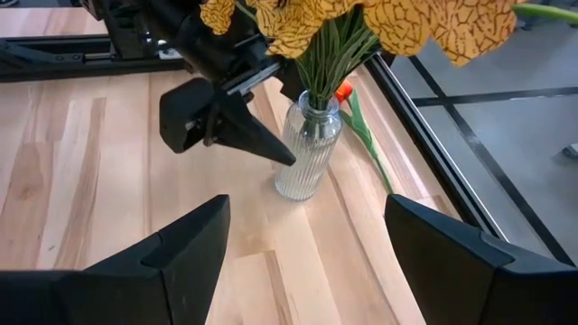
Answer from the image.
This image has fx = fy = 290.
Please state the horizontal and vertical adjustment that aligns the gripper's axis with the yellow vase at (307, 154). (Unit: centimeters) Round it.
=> It's 1 centimeter right and 4 centimeters down in the gripper's frame.
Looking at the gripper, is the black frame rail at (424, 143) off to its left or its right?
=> Right, that's it.
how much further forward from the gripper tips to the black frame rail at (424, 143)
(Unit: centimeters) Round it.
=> Close to 28 centimeters.
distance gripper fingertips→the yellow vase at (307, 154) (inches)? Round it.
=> Distance is 7 inches.
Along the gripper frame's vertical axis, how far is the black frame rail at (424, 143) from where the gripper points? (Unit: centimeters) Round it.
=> Move 6 centimeters down.
